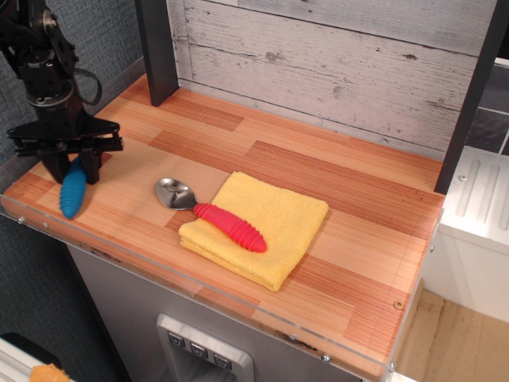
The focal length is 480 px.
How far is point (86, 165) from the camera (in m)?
0.476
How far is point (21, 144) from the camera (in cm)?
46.2
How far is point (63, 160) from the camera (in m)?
0.490
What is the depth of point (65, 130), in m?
0.444
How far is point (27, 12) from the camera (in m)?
0.341
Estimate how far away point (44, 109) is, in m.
0.424
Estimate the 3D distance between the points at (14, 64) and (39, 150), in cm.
8.8
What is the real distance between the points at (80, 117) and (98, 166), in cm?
5.0
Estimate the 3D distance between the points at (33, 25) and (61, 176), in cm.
17.7
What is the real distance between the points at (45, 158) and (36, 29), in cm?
14.7
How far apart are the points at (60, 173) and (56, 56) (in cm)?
13.2
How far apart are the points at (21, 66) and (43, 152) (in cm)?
9.3
